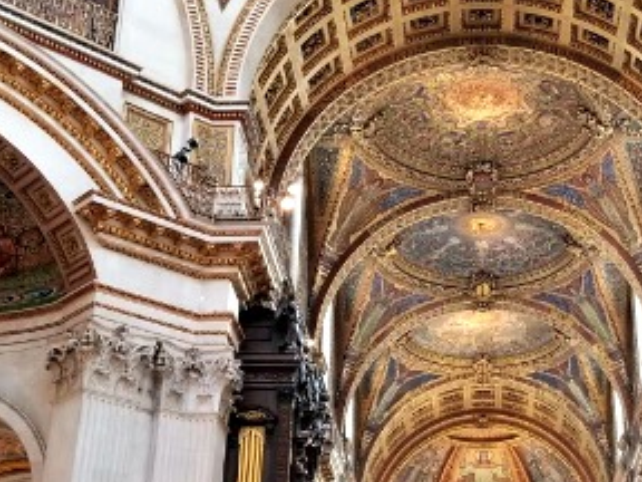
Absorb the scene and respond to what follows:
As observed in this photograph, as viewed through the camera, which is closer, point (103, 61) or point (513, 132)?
point (103, 61)

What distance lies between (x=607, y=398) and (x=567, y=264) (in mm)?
6889

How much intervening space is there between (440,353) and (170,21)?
21.0 meters

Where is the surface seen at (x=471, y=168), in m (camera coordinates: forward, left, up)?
(26.94, -3.48, 1.68)

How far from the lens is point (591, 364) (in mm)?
34972

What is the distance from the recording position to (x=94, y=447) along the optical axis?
14.3 metres

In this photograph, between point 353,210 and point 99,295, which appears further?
point 353,210

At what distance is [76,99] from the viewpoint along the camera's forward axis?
15.3 m

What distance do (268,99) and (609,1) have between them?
6.05 metres

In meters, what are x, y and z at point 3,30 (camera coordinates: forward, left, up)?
(15.01, 3.79, 2.55)

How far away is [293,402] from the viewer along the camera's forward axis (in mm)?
17507

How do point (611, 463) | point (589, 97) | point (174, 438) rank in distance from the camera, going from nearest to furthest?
point (174, 438) → point (589, 97) → point (611, 463)

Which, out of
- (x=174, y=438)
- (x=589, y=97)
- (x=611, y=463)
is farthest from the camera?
(x=611, y=463)

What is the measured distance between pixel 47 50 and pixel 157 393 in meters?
4.69

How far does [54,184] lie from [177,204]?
62.0 inches

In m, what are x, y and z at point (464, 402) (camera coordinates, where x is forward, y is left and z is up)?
(39.78, -4.91, -5.53)

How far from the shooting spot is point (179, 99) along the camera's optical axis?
17080mm

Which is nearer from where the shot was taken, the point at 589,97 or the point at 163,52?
the point at 163,52

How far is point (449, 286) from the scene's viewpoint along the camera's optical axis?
31.9 metres

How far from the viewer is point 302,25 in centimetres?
1968

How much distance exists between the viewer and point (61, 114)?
15.4 meters

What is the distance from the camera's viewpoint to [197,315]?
618 inches

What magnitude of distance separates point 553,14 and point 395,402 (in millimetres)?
18985
